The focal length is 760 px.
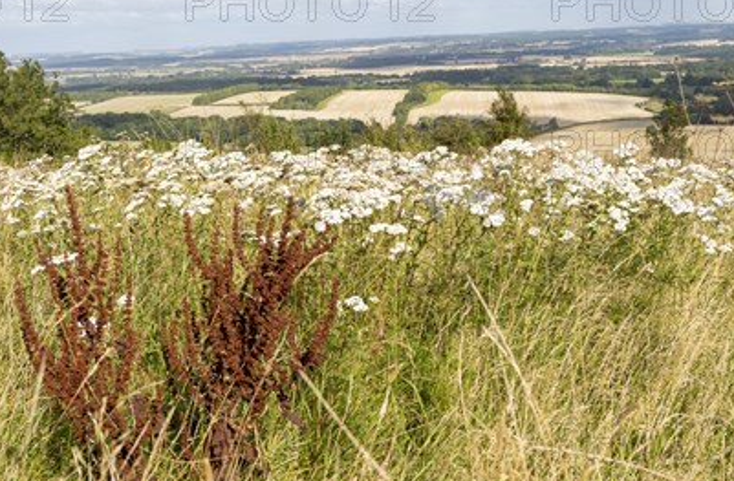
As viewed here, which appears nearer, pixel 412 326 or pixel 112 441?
pixel 112 441

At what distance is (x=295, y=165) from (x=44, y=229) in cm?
174

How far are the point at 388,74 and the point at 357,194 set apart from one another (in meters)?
52.2

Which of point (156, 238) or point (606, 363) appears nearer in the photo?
point (606, 363)

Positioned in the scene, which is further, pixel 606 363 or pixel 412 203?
pixel 412 203

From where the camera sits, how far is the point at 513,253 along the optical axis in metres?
4.40

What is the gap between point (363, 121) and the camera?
28.9 meters

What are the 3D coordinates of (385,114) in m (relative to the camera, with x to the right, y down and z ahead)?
(0.80, -5.55, 33.26)

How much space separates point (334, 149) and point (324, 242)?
12.0 ft

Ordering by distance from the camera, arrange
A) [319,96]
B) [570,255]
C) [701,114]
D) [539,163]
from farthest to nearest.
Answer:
[319,96], [701,114], [539,163], [570,255]

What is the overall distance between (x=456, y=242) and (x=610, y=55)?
73.9 meters

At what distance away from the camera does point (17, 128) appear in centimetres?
6056

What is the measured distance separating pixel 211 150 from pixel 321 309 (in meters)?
3.08

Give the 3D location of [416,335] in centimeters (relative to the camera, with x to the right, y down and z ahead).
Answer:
(25, 47, 384)

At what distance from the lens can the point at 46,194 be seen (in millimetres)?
5088

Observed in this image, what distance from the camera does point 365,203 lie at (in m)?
4.18

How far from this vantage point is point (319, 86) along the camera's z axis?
29.5 m

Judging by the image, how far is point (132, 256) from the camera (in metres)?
4.49

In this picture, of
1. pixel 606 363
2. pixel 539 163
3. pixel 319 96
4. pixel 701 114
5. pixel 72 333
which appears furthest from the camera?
pixel 319 96

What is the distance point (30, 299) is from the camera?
422 centimetres

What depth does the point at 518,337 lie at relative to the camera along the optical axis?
384 cm

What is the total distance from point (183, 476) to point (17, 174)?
4.50 metres

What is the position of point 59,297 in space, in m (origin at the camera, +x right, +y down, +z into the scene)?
(-1.19, 0.22, 2.97)
